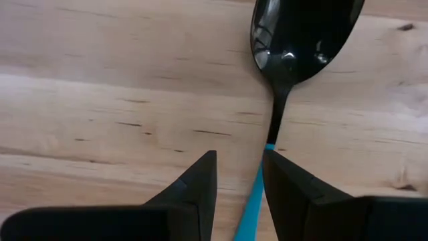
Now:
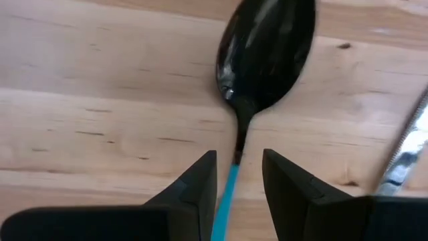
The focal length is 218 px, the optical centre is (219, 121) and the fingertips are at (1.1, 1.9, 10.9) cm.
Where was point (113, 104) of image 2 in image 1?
[150, 94]
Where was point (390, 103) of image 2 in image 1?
out of view
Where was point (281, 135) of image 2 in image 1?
[326, 129]
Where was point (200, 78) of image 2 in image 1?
[241, 67]
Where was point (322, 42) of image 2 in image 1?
[379, 24]
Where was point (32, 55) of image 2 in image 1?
[75, 46]
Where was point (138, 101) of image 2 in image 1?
[175, 91]
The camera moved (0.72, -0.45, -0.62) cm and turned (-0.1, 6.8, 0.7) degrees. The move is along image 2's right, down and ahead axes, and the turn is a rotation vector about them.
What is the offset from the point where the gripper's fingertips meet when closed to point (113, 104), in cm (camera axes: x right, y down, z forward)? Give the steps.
In image 1: (150, 94)
Lens distortion: small, but the shift is too small to rely on once the turn is undone
Depth by eye ≈ 11.5 cm
Right of the camera = (x - centre x) · depth / focal length = (113 - 219) · 11.5 / 218 = -5.6 cm
Down from the camera = (y - centre y) · depth / focal length = (104 - 121) · 11.5 / 218 = -0.9 cm
Offset = (right, down, depth) - fingertips = (-5.6, -0.9, 11.5) - (1.1, 1.9, 10.9) = (-6.7, -2.8, 0.6) cm
Would closing now pinch that exact spot? no
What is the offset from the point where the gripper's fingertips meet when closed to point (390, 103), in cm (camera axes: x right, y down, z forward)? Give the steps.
In image 1: out of view, so can't triangulate
Depth by eye ≈ 12.9 cm
Right of the camera = (x - centre x) · depth / focal length = (390 - 219) · 12.9 / 218 = 10.1 cm
Down from the camera = (y - centre y) · depth / focal length = (103 - 121) · 12.9 / 218 = -1.1 cm
Offset = (right, down, depth) - fingertips = (10.1, -1.1, 12.9) - (1.1, 1.9, 10.9) = (9.0, -3.0, 2.0) cm
Would closing now pinch that exact spot? no
